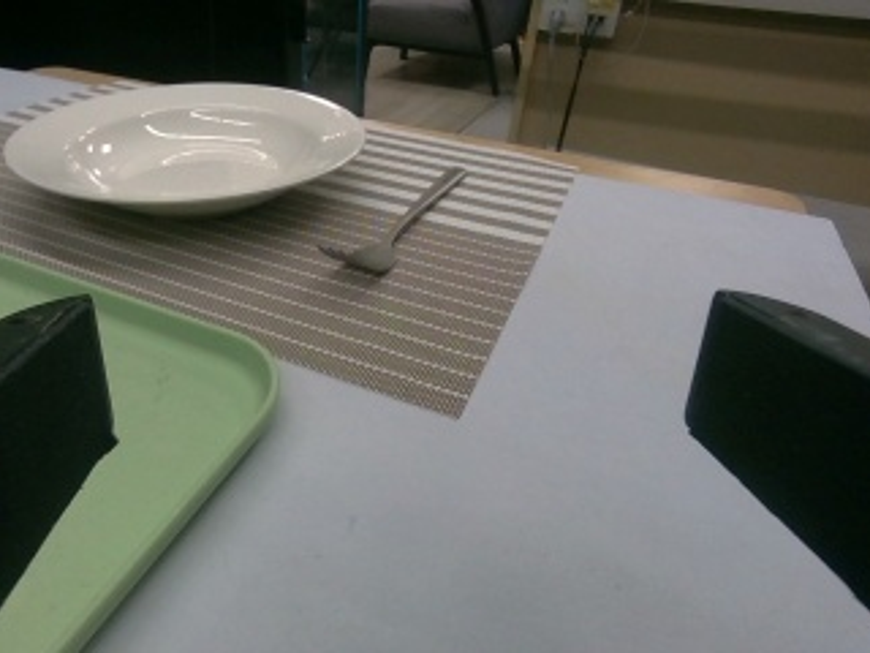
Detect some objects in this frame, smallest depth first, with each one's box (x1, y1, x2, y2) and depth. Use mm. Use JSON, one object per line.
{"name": "metal fork", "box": [318, 166, 468, 275], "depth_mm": 311}
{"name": "white plate", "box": [5, 84, 364, 218], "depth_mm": 413}

